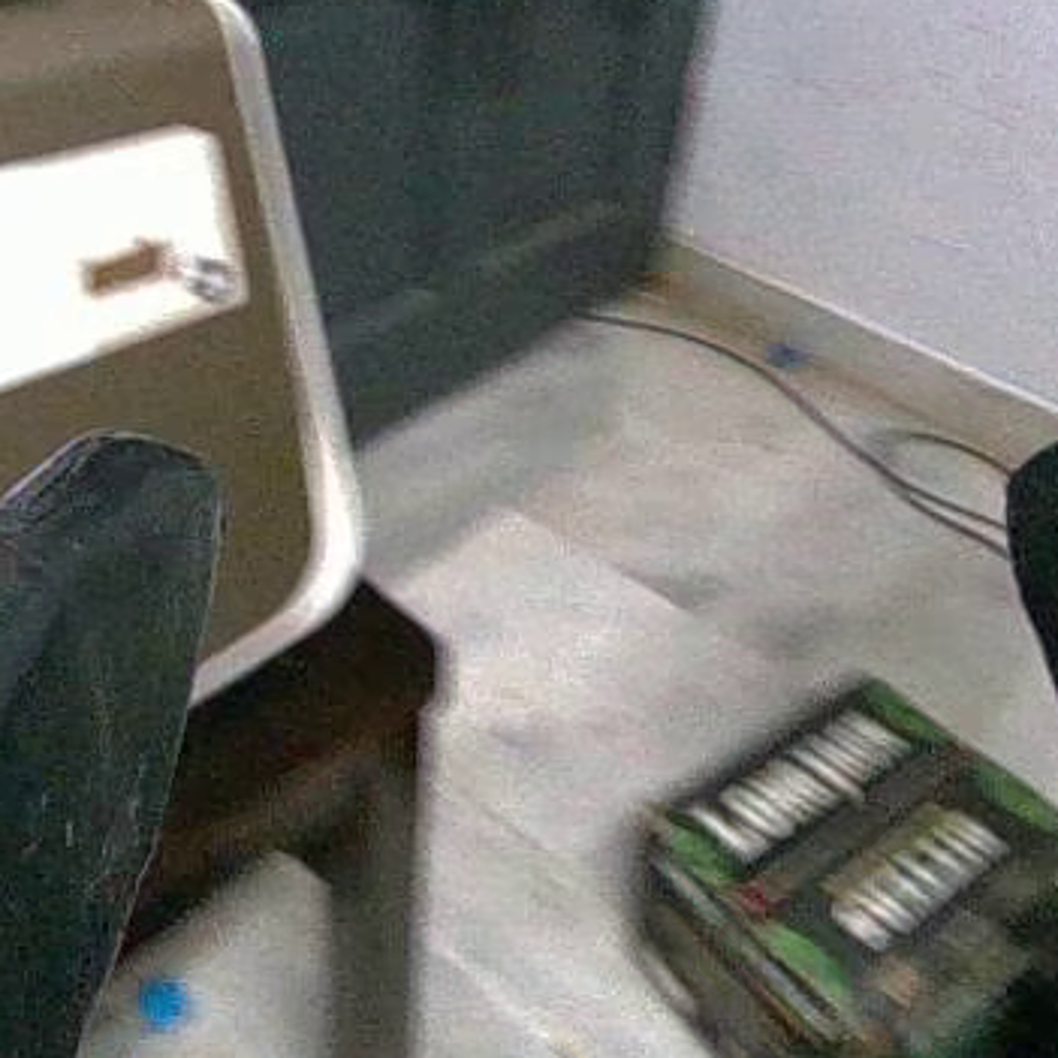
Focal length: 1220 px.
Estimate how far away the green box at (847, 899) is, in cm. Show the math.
Physical span ≈ 25.8 cm
Opposite edges: (706, 1032), (992, 763)
Apparent span = sqrt((992 - 706)^2 + (1032 - 763)^2) = 393 px
Distance = focal length * physical span / apparent span = 1220 * 25.8 / 393 = 80.1 cm
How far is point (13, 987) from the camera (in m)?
0.066
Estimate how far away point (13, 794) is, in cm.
6.5
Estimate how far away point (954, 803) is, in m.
0.798
